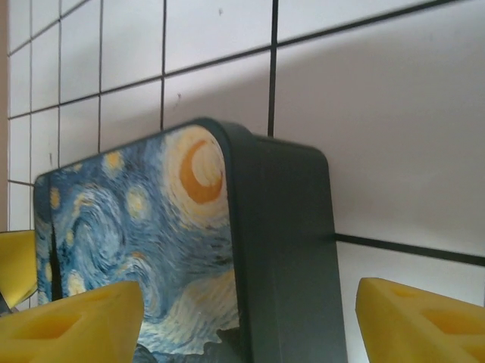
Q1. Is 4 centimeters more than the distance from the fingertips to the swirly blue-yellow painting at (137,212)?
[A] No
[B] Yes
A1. A

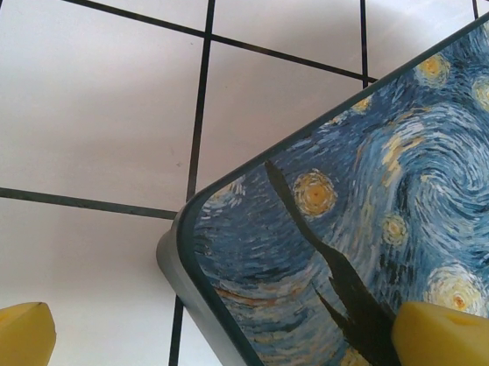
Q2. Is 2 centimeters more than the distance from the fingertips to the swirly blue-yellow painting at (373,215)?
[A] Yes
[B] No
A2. B

